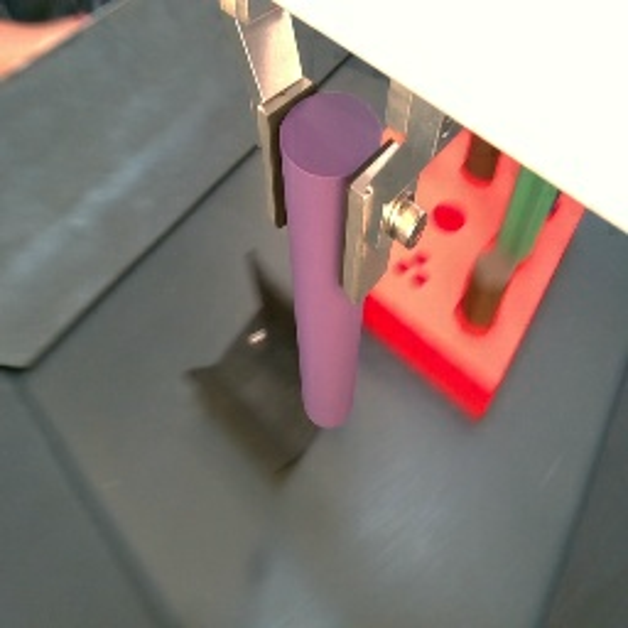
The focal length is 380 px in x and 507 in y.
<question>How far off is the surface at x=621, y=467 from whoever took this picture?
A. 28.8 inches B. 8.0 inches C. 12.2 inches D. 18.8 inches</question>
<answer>C</answer>
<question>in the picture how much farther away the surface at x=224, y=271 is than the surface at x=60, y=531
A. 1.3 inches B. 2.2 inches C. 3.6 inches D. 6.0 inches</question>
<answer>D</answer>
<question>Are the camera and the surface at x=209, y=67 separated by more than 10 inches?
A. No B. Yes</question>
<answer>B</answer>
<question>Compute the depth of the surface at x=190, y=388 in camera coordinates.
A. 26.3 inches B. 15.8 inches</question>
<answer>B</answer>
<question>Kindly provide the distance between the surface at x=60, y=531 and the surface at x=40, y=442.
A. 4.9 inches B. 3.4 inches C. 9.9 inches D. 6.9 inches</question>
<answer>B</answer>
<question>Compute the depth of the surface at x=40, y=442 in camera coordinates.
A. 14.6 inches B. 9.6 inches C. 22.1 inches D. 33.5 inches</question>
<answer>A</answer>
